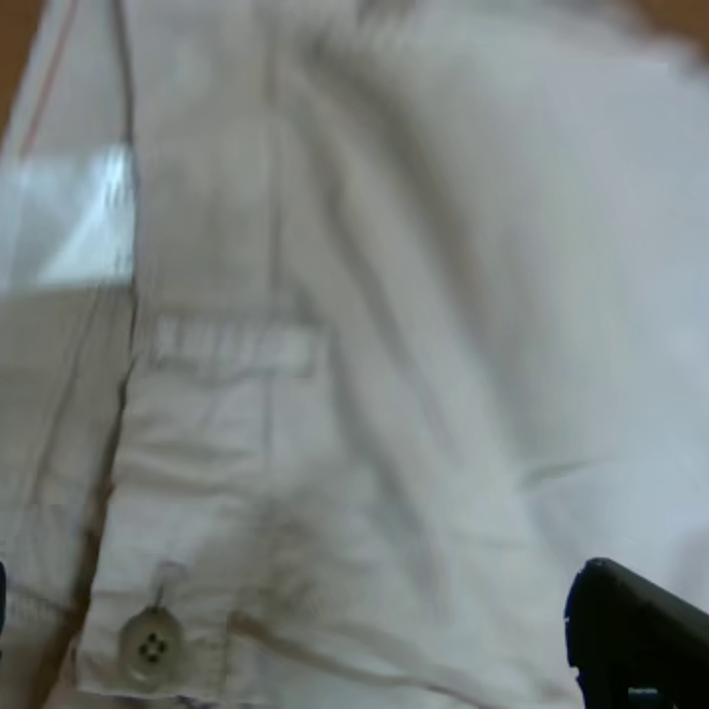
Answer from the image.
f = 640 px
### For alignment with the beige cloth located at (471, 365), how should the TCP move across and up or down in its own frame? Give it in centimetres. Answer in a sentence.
It's 5.9 centimeters to the right and 2.3 centimeters down in the gripper's frame.

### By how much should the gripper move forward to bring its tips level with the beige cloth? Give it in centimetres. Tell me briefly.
Approximately 11.6 centimeters.

